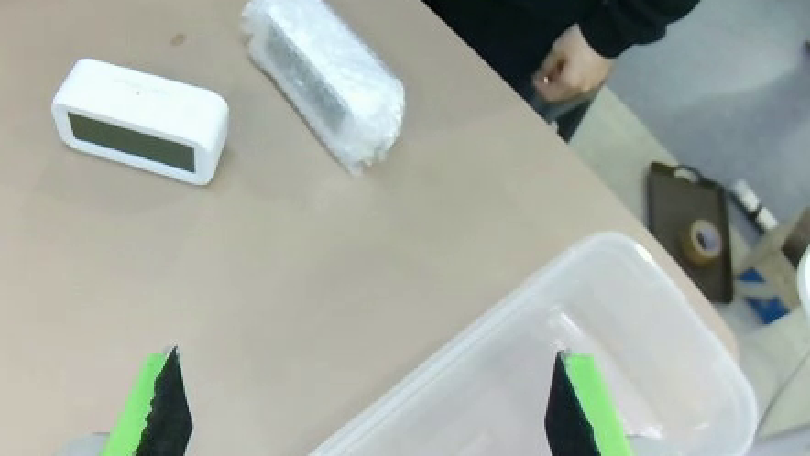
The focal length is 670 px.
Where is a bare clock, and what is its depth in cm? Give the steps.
Position in the image: (142, 121)
Endpoints: (53, 96), (225, 144)
Size in pixels = √((225 − 53)² + (144 − 96)²) = 179 px
Physical size ≈ 14.1 cm
Depth = focal length × physical size / size in pixels = 670 × 14.1 / 179 = 52.8 cm
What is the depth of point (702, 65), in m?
2.059
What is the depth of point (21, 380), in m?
0.448
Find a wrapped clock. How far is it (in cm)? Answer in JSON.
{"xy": [321, 72], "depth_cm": 52.9}
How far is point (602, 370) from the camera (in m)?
0.518
